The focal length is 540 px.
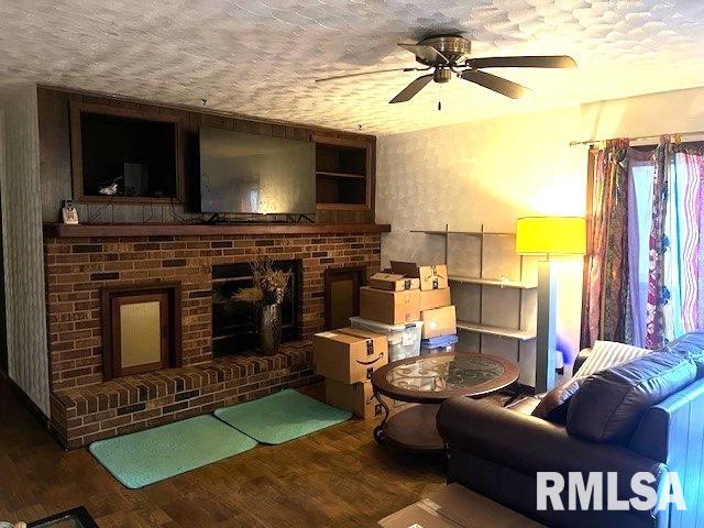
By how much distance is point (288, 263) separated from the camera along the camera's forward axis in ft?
16.4

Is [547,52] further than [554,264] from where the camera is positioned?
No

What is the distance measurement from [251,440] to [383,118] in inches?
107

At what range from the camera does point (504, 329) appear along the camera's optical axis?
4.45 meters

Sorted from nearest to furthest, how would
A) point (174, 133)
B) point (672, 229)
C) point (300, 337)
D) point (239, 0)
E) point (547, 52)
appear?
1. point (239, 0)
2. point (547, 52)
3. point (672, 229)
4. point (174, 133)
5. point (300, 337)

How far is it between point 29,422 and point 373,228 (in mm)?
3280

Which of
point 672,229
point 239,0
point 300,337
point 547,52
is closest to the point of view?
point 239,0

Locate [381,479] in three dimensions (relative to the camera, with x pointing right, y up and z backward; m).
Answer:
(0.17, -1.22, -3.07)

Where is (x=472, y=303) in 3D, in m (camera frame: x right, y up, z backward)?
(1.06, -0.34, -4.75)

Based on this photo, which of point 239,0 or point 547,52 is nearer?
point 239,0

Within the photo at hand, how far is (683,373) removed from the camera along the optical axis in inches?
84.3

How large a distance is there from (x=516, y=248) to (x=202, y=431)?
2.57m

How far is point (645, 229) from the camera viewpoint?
142 inches

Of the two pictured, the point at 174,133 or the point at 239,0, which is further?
the point at 174,133

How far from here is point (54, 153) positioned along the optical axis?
3.55 m

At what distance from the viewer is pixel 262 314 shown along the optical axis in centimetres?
452

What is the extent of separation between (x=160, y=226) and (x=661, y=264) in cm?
341

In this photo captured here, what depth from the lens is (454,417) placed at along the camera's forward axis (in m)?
2.38

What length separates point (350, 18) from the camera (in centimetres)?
228

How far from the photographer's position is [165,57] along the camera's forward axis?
286cm

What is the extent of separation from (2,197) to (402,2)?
366cm

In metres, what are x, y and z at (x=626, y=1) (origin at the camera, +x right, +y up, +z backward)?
(1.08, 1.03, -2.12)

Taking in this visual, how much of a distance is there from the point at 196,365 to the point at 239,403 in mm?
449
